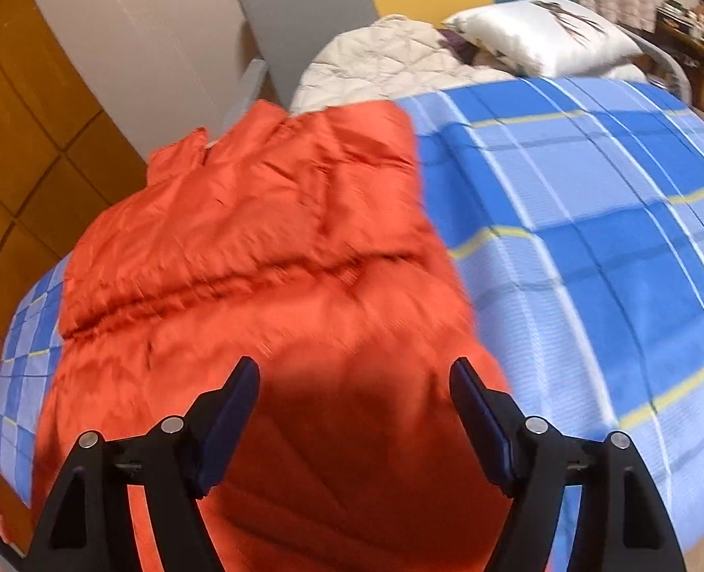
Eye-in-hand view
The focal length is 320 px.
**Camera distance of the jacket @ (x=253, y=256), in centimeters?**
about 20.2 centimeters

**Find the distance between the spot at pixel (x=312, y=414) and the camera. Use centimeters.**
about 16.0 centimeters

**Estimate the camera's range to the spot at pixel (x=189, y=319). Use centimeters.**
about 20.7 centimeters

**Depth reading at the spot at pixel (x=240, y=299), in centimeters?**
about 20.9 centimeters

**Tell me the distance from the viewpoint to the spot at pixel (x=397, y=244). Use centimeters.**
about 19.7 centimeters

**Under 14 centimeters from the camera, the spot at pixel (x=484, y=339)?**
no

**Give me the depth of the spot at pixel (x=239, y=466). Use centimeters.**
about 15.1 centimeters

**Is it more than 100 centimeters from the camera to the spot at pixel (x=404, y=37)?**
no

